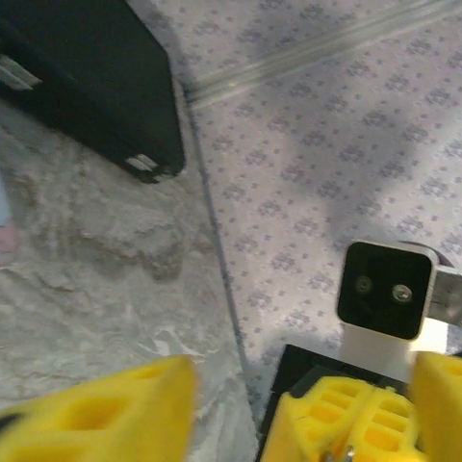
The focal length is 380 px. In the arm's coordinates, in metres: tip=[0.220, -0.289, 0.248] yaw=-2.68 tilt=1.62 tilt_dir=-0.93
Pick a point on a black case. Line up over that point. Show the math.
Black case: at (80, 77)
Spot straight below the gripper: left of the image
Gap right in the image ≈ -0.150 m (measured parallel to the ground, though from here the point appears right of the landing spot)
Gap up in the image ≈ 0.267 m
Image right, in the arm's axes = (cos(yaw), sin(yaw)) = (cos(-2.68), sin(-2.68)) = (-0.895, -0.445)
Image up, in the arm's axes = (-sin(yaw), cos(yaw)) = (0.445, -0.895)
Move = gap right × image right + gap up × image up = -0.150 × (-0.895, -0.445) + 0.267 × (0.445, -0.895) = (0.253, -0.172) m
Target = tip + move = (0.220, -0.289) + (0.253, -0.172) = (0.473, -0.461) m
Distance to move = √(0.253² + (-0.172)²) = 0.306 m
Lined up to begin with (within 0.02 m)? 0.306 ≥ 0.02, so no
